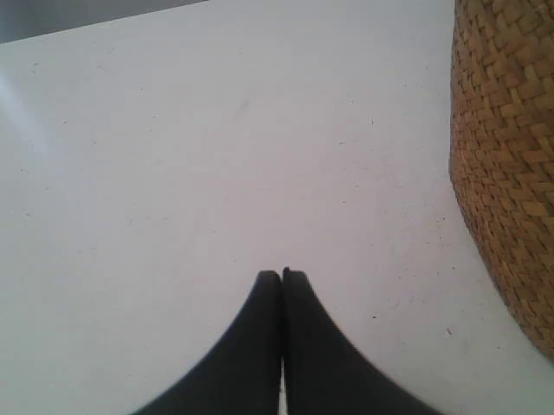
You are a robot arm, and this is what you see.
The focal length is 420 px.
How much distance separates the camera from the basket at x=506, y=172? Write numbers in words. One hundred sixty-eight millimetres
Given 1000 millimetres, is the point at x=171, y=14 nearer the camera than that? Yes
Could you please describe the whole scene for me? A pale, mostly bare surface with a few small specks and marks fills most of the view. A brown woven object, which looks like a basket, is partly visible along the right side. The dark, pointed tips of a gripper reach in from the bottom edge.
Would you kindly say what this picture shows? The picture shows a dark gripper over a pale, mostly empty surface, with part of a brown woven object at the right.
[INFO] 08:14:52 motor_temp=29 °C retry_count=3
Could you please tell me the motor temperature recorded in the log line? The recorded motor temperature is 29 °C.
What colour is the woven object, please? The woven object is brown.
